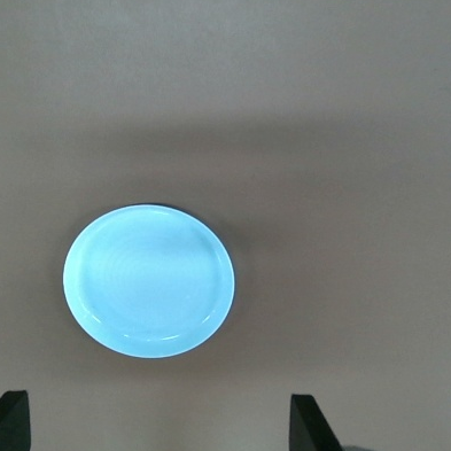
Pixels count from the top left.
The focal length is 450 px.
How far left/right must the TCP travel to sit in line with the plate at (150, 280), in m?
0.034 m to the left

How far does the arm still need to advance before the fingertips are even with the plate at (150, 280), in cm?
33.8 cm

